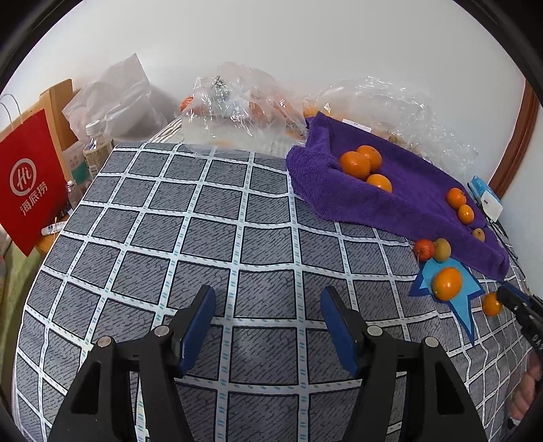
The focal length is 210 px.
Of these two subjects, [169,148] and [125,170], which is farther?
[169,148]

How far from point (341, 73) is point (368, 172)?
0.982 feet

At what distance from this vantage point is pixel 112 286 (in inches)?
4.20

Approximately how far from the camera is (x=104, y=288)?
0.104 metres

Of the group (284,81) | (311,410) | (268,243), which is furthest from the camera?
(284,81)

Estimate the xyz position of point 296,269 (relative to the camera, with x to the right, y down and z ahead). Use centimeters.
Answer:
(1.9, 2.3, 14.0)

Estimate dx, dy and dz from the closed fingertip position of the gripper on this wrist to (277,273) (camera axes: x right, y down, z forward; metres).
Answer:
(0.006, -0.010, 0.007)

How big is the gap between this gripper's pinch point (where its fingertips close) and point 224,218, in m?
0.068

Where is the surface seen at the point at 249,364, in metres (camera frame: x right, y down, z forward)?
(-0.010, 0.068, 0.096)

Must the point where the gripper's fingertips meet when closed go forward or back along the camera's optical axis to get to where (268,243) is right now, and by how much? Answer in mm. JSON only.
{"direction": "forward", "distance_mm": 22}

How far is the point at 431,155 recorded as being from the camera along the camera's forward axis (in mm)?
315

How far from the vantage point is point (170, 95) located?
0.390 metres

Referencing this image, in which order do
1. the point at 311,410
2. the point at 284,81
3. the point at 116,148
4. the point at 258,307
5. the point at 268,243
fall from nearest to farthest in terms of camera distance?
the point at 311,410, the point at 258,307, the point at 268,243, the point at 116,148, the point at 284,81

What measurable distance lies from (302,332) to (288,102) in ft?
1.070

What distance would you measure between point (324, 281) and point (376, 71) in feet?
1.553

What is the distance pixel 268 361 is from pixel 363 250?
0.393 feet

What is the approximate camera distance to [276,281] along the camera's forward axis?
13.3 centimetres

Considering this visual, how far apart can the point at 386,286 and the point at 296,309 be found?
0.081m

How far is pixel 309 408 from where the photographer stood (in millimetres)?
80

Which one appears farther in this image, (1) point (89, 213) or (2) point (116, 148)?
(2) point (116, 148)

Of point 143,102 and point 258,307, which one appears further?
point 143,102

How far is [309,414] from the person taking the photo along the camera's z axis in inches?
3.07

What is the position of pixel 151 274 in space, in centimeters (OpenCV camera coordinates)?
(-7.7, 2.6, 12.0)

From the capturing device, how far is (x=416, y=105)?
317 millimetres

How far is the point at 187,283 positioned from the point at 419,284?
0.188 meters

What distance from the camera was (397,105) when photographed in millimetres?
324

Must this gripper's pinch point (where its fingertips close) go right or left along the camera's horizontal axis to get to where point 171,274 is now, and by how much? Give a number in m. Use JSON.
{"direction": "left", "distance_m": 0.063}
